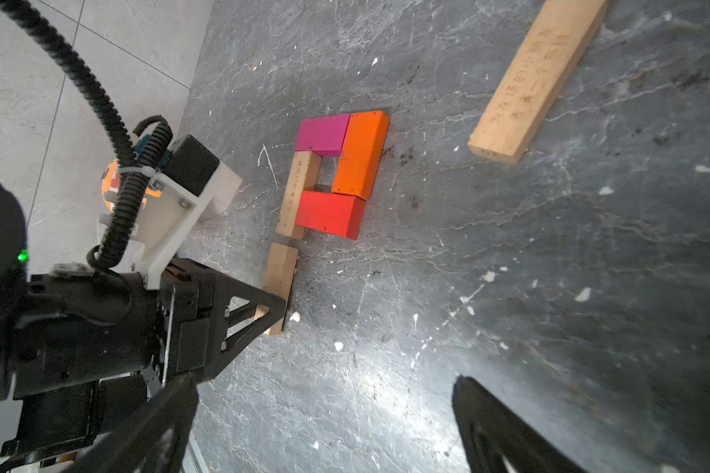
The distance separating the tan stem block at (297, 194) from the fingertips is 17 centimetres.
